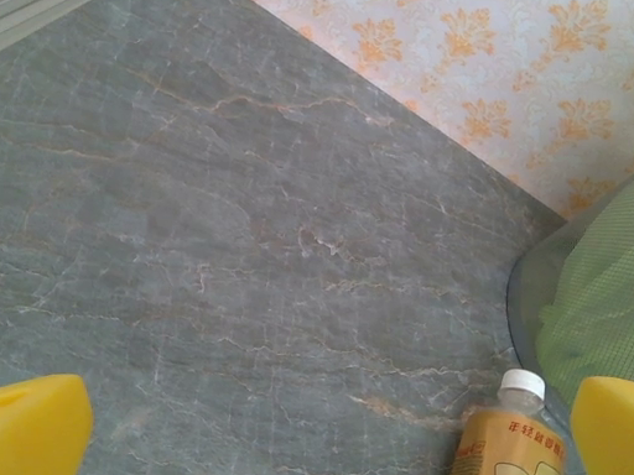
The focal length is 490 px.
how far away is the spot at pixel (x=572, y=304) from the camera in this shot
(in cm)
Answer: 37.4 cm.
